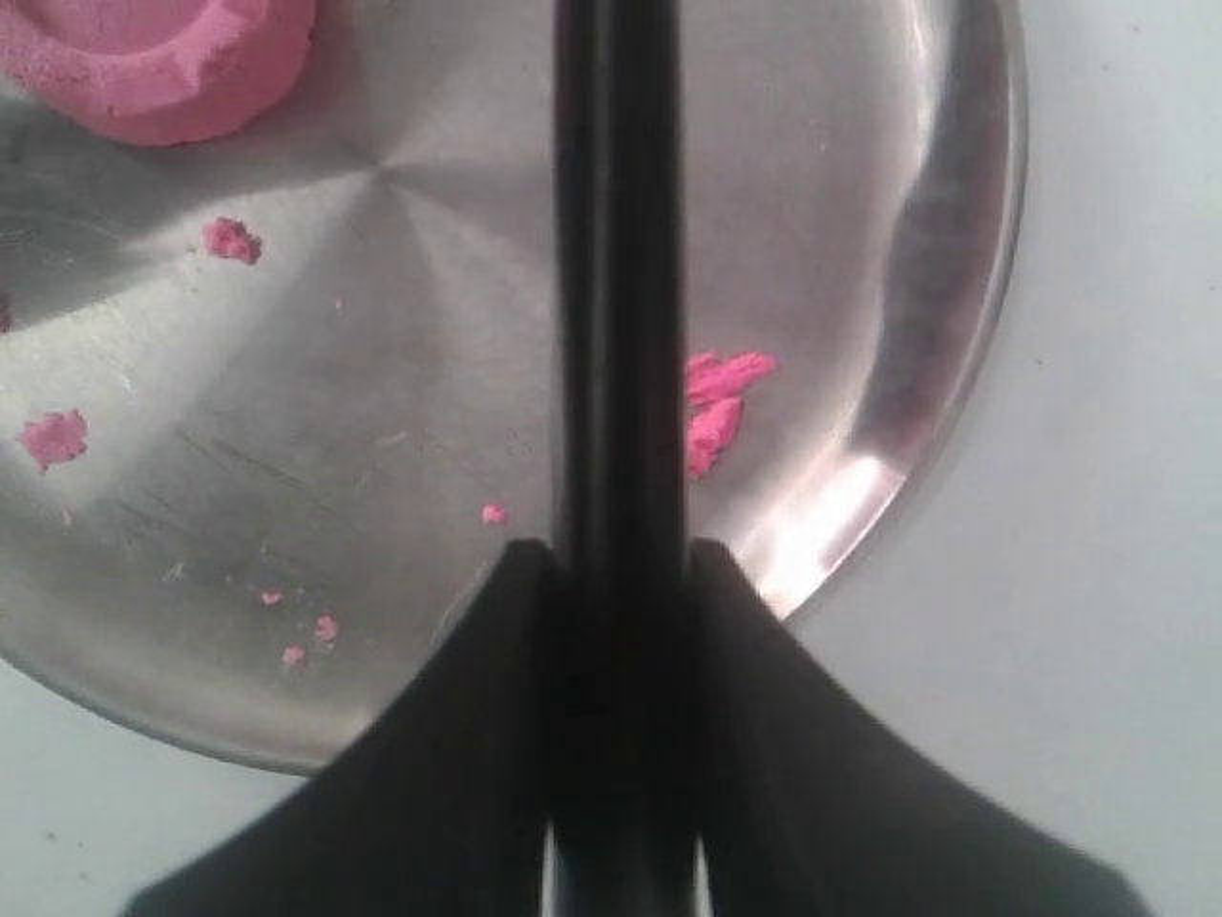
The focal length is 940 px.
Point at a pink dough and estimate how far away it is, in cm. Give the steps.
Position in the image: (52, 438)
Edge pixels: (44, 415), (66, 462)
Size in the image = √((66 - 44)² + (462 - 415)²) = 52 px
Physical size ≈ 1.1 cm
Depth = focal length · physical size / size in the image = 940 · 1.1 / 52 = 19.9 cm
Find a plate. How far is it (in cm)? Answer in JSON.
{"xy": [312, 415], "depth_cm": 20.6}
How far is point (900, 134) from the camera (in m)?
0.197
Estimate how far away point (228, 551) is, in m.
0.209
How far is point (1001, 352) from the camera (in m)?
0.209
